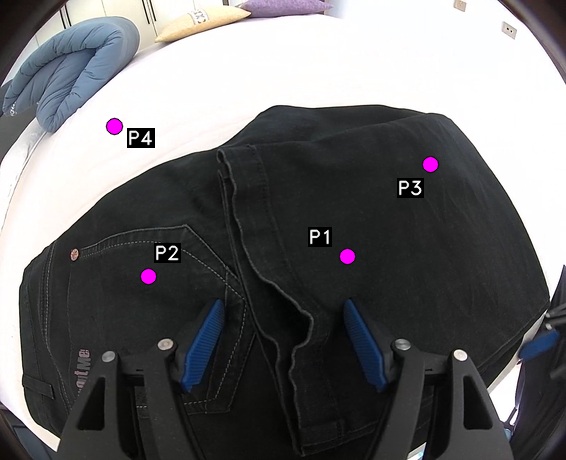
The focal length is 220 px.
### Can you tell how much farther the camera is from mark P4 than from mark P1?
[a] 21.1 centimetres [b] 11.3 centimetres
b

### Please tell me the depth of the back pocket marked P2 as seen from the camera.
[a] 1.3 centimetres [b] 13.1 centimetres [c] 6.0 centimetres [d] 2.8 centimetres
b

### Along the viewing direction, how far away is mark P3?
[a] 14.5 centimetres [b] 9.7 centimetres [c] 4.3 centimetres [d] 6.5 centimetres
a

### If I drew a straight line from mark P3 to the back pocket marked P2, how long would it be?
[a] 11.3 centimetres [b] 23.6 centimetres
b

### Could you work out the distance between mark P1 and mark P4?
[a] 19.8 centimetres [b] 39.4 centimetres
b

